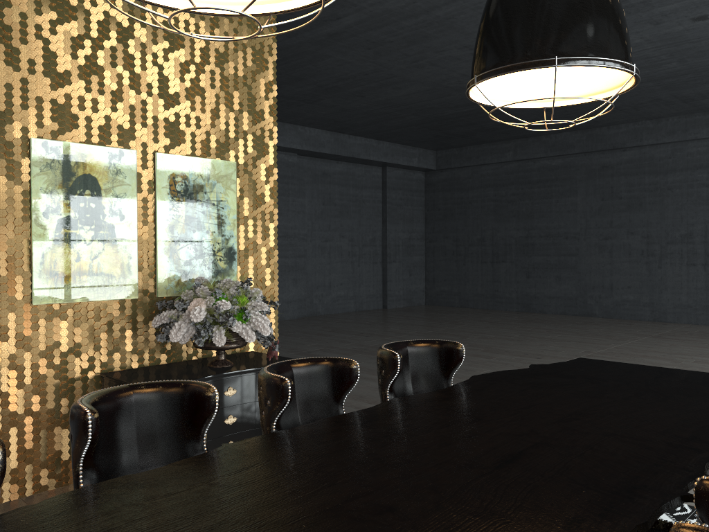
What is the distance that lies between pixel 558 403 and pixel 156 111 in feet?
11.5

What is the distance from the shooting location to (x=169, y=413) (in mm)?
2198

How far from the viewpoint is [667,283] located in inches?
516

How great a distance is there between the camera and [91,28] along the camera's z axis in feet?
13.9

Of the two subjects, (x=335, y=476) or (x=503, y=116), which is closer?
(x=335, y=476)

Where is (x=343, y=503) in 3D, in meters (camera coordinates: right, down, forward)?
(-0.03, 0.62, 1.58)

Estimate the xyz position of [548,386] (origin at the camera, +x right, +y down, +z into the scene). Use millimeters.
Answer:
(919, 600, 2917)

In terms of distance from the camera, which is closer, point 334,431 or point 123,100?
point 334,431

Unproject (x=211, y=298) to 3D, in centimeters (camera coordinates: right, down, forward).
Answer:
(-98, 27, 421)

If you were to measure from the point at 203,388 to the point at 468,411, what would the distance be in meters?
1.05

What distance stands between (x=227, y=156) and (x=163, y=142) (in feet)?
1.89

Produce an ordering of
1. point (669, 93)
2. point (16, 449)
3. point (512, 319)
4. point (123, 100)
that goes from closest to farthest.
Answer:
point (16, 449) → point (123, 100) → point (669, 93) → point (512, 319)

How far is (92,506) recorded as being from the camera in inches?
61.7

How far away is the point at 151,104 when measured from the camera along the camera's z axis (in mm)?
4540

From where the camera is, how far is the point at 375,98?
36.7ft

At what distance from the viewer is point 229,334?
14.0 ft

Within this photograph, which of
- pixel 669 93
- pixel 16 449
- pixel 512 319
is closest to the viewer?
pixel 16 449

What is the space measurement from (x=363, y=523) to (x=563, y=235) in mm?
14198

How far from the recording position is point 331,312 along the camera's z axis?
15223 mm

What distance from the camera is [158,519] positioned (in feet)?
4.88

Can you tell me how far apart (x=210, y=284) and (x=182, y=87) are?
155 centimetres

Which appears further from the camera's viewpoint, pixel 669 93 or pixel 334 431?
pixel 669 93

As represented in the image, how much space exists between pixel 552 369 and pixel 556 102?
1.48 meters
